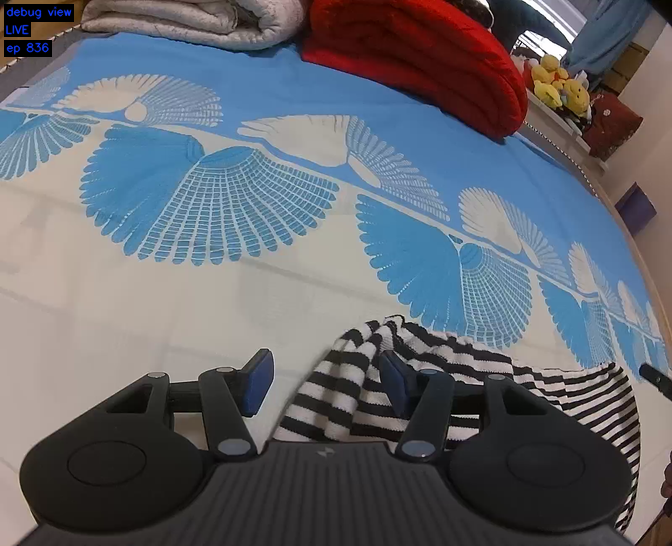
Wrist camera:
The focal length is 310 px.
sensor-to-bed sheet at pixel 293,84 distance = 439 mm
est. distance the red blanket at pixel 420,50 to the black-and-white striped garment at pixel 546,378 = 622 mm
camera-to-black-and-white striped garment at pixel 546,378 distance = 277 mm
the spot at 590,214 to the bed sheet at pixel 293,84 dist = 972 mm
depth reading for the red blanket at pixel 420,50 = 492 mm
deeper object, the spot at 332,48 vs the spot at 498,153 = the spot at 498,153
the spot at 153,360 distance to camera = 174 mm
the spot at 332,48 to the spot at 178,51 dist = 312 mm
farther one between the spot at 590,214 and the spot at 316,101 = the spot at 590,214
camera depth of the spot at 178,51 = 414 mm
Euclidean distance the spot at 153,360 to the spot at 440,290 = 259 mm
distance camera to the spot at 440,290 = 297 mm
